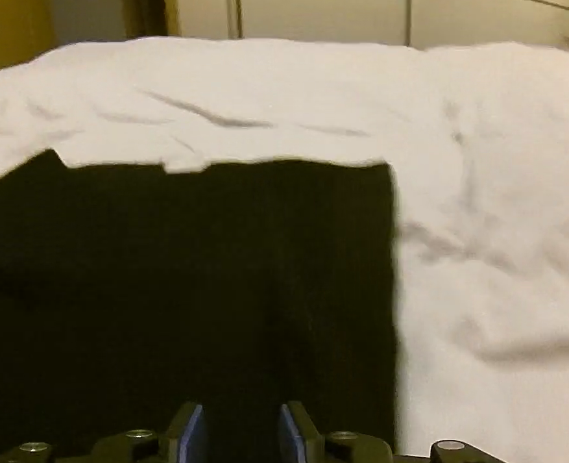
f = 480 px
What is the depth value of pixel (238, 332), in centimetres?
Looks like 24 centimetres.
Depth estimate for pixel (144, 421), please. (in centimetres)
19 centimetres or so.
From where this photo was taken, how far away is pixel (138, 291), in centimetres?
The depth is 27 centimetres.
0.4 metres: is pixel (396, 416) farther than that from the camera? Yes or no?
No
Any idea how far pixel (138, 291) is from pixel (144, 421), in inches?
My estimate is 4 inches.
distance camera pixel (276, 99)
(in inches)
Somewhere near 28 inches.
